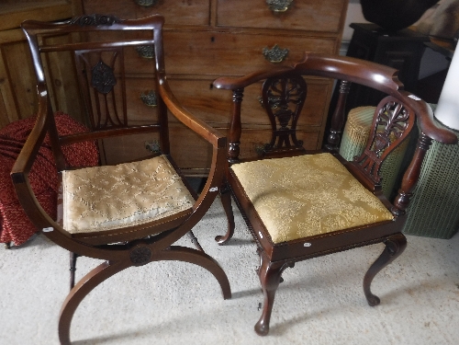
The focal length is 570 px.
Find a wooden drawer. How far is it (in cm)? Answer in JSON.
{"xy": [232, 51], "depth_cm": 235.9}
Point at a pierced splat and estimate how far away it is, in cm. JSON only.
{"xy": [385, 135], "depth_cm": 199.7}
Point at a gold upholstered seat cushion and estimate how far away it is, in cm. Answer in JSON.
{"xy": [307, 197], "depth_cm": 196.2}
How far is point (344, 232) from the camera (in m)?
1.884
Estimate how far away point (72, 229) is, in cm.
180.2
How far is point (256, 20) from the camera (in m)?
2.292
